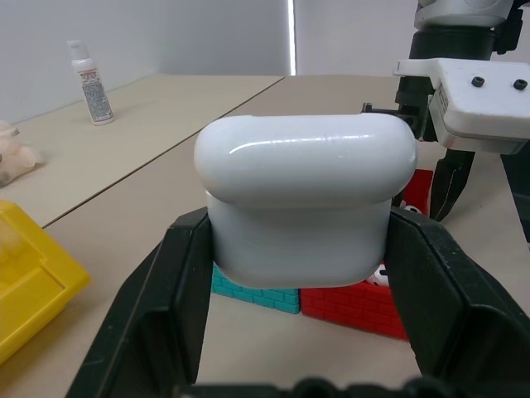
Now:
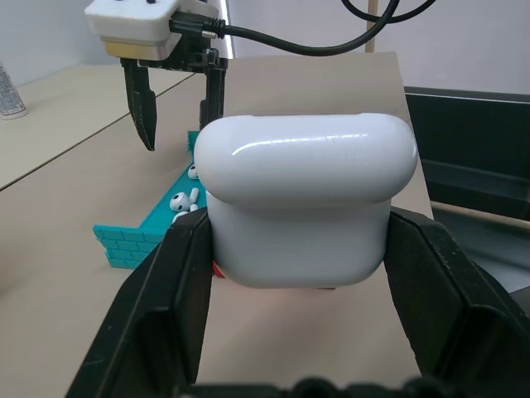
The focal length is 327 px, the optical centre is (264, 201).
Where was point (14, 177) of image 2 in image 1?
[107, 184]
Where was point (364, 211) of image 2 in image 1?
on the gripper
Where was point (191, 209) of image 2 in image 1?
hidden
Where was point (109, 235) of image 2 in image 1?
hidden
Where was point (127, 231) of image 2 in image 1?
hidden
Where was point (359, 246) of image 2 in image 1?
moved
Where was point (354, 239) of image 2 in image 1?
moved
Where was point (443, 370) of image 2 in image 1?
on the gripper
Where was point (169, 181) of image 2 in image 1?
hidden
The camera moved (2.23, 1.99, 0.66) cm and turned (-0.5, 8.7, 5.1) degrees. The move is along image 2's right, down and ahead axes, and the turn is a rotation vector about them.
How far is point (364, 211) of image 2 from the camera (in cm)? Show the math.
Same point in image 1: it moves with the camera, so can't triangulate
Depth by eye ~ 8.3 cm
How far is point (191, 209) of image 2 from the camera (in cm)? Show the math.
Same point in image 1: hidden, so can't triangulate
Depth by eye ~ 23.8 cm
